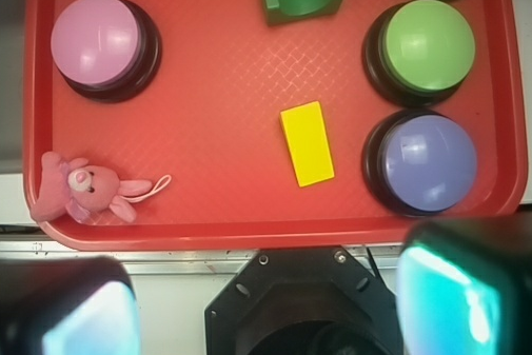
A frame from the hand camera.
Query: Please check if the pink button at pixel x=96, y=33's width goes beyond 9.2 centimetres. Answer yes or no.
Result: No.
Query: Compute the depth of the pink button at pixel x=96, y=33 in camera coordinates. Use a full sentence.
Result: Seen from the camera, the pink button at pixel x=96, y=33 lies at a depth of 25.8 centimetres.
